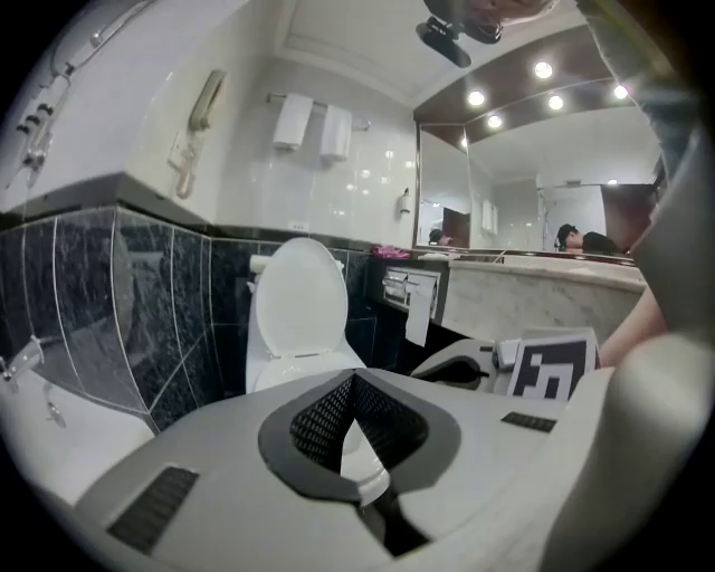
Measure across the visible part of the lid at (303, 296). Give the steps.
True size ≈ 34.6 cm
Opposite edges: (256, 300), (346, 293)
Size in the image = √((346 − 256)² + (300 − 293)²) = 90 px
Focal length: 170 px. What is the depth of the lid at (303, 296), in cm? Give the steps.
Depth = focal length × true size ÷ size in the image = 170 × 34.6 ÷ 90 = 65.4 cm
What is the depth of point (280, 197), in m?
0.735
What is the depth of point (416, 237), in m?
1.112
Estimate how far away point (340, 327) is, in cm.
68.8
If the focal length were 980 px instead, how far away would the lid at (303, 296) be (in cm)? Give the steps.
Depth = focal length × true size ÷ size in the image = 980 × 34.6 ÷ 90 = 376.8 cm
